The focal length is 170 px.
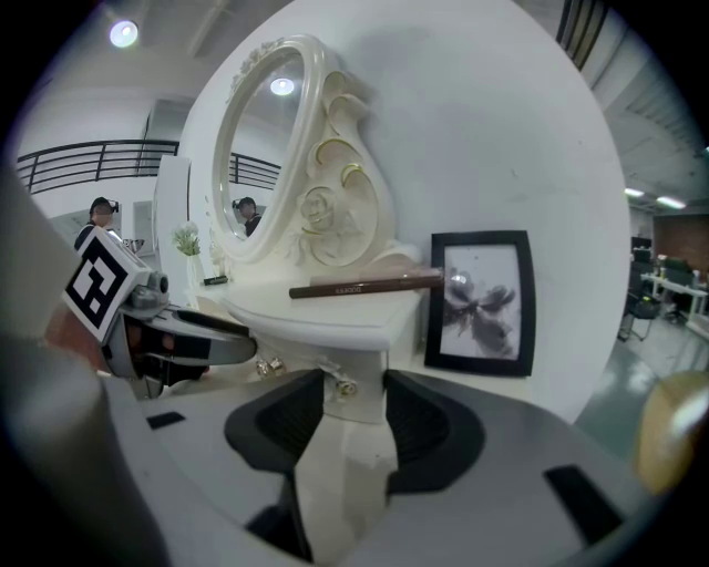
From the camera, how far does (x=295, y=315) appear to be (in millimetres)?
102

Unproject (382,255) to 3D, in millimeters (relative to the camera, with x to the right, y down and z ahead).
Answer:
(31, -33, 187)

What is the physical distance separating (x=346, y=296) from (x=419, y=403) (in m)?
0.09

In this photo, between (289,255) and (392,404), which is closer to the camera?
(392,404)

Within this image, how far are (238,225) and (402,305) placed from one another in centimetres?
54.3

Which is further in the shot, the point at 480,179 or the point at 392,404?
the point at 480,179

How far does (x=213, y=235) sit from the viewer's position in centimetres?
46.4

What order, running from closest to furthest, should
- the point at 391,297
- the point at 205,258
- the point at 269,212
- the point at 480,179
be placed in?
the point at 391,297 < the point at 480,179 < the point at 269,212 < the point at 205,258

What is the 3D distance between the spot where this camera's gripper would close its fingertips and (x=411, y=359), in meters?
0.10

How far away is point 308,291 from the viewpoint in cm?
14.0

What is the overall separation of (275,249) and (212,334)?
22.1 cm

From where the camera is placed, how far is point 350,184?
19.1 centimetres

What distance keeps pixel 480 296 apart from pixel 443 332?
0.05 meters

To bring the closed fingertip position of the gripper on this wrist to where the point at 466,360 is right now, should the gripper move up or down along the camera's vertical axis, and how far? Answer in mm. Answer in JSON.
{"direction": "down", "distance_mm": 24}

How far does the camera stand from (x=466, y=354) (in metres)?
0.14

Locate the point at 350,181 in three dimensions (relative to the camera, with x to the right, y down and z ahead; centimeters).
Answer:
(-0.7, -12.9, 18.9)

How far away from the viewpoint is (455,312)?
0.523ft

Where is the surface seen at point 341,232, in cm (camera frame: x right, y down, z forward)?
(-1.8, -6.9, 21.1)

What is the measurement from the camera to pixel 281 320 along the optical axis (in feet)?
0.31

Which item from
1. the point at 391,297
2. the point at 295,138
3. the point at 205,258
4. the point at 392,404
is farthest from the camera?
the point at 205,258

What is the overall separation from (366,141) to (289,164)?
0.12m

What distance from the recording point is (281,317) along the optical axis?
0.10m

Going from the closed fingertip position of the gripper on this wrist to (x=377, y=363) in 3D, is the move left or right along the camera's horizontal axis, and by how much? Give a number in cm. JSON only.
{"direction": "right", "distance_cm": 2.0}

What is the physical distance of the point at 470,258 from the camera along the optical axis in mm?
161

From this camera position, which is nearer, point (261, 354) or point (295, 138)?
point (261, 354)

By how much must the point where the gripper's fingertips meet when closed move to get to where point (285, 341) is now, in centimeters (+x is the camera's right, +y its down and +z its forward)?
(-4.5, -1.1, 0.8)

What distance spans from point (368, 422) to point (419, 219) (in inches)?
8.63
